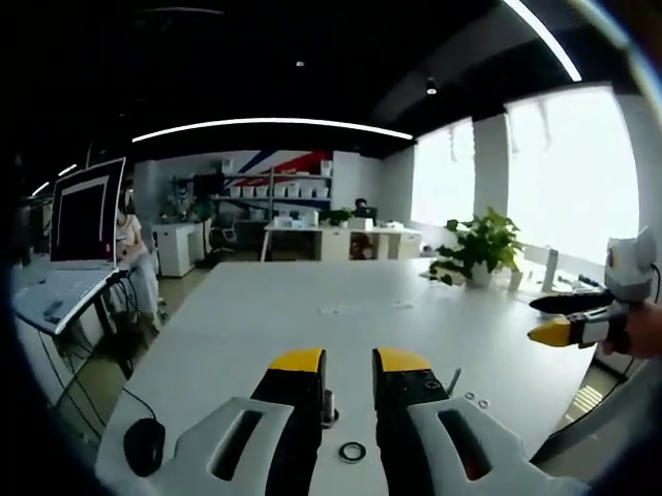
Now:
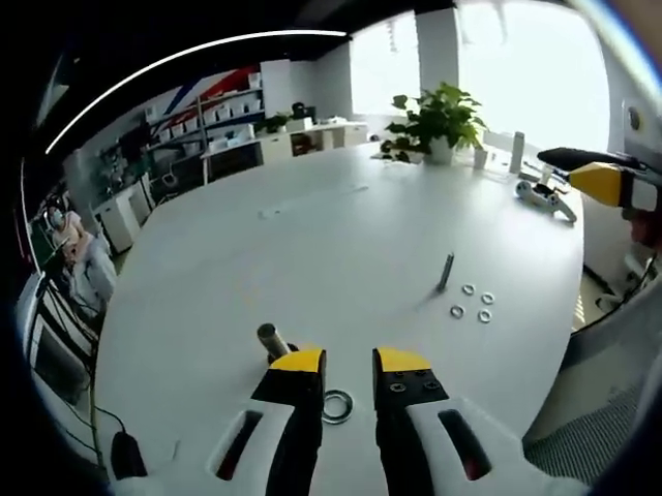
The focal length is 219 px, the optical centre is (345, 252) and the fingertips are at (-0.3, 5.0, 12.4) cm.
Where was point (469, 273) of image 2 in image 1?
[474, 384]
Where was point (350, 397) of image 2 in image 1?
[364, 447]
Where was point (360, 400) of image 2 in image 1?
[371, 451]
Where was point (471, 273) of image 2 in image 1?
[476, 384]
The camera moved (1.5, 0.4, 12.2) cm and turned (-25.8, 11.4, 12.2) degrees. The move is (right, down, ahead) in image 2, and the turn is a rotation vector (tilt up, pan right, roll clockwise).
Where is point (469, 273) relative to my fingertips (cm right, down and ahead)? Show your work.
Match in image 1: (474, 384)
Lens distortion: too large to triangulate
Estimated depth: about 29.0 cm
Right of the camera: about 18.6 cm
Down from the camera: about 3.2 cm
From the fingertips = (right, down, depth) - fingertips = (18.6, 3.2, 29.0) - (-0.3, 5.0, 12.4) = (18.9, -1.8, 16.6) cm
Would closing now pinch that exact spot? no
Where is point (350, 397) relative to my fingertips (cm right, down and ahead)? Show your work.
Match in image 1: (364, 447)
Lens distortion: too large to triangulate
Estimated depth: about 17.1 cm
Right of the camera: about 0.5 cm
Down from the camera: about 13.5 cm
From the fingertips = (right, down, depth) - fingertips = (0.5, 13.5, 17.1) - (-0.3, 5.0, 12.4) = (0.8, 8.5, 4.7) cm
Would closing now pinch that exact spot? no
